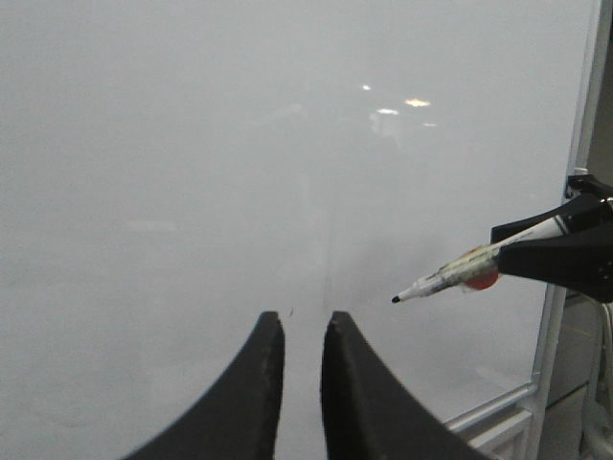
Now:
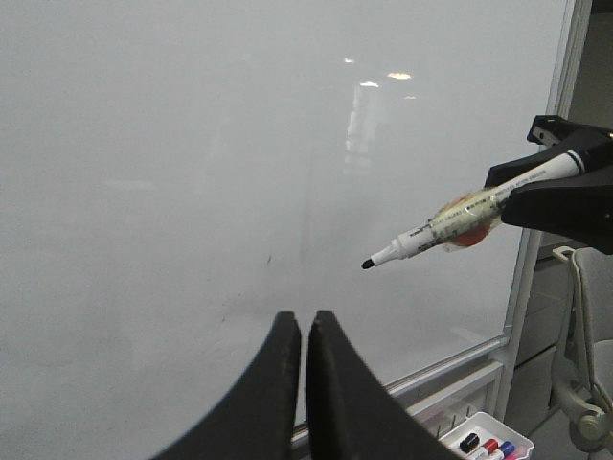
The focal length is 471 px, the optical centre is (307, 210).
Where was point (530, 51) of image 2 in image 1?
[553, 90]
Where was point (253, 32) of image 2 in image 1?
[277, 82]
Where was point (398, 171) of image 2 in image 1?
[422, 213]
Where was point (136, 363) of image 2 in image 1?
[154, 417]
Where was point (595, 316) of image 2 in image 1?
out of view
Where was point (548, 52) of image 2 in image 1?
[572, 91]
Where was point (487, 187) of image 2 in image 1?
moved
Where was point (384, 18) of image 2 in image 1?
[406, 64]
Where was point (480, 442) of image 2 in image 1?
out of view
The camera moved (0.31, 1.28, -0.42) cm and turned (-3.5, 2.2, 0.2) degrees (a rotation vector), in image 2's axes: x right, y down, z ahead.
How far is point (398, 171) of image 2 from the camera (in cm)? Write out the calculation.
Same point in image 1: (422, 213)
Lens distortion: small
Without the rotation = (422, 213) rotated by (3.5, -2.2, -0.2) degrees = (403, 184)
Parallax in y = 184 - 171 = 13 px
Pixels from centre = 184 - 210 = -26 px
Depth = (focal length * move down - pixels from centre * move ahead) / parallax = (471 * 1.28 - (-26) * (-0.42)) / 13 = (602.88 - 10.92) / 13 = 591.96 / 13 = 45.5 cm
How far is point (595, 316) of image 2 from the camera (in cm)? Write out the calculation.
Same point in image 1: out of view, so can't triangulate
Estimated depth ≈ 116.0 cm
